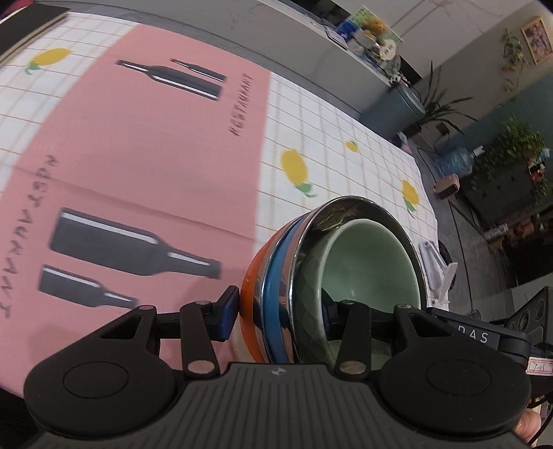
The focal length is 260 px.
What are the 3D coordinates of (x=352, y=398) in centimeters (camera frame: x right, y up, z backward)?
(1.7, -3.8, -4.8)

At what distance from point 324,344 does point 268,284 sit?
0.037m

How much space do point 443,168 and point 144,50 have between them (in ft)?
8.273

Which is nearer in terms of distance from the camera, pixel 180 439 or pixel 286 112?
pixel 180 439

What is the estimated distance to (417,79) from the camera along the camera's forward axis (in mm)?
1464

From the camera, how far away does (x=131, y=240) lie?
0.695 feet

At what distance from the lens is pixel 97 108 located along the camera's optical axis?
0.230 meters

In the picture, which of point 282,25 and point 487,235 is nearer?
point 282,25

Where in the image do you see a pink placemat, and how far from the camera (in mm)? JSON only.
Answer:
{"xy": [156, 138], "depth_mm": 262}

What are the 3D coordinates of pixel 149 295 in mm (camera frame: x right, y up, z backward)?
(-113, -58, -204)

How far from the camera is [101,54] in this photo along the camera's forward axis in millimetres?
251

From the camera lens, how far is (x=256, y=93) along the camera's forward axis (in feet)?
1.284

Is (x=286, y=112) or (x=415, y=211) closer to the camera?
(x=286, y=112)

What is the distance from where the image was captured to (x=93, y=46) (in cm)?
24.6

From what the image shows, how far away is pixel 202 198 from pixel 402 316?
0.234 metres

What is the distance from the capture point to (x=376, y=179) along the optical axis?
491mm

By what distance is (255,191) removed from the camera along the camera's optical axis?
31.2 centimetres

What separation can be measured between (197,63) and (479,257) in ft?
9.987

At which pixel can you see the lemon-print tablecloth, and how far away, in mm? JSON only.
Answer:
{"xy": [328, 138], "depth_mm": 449}
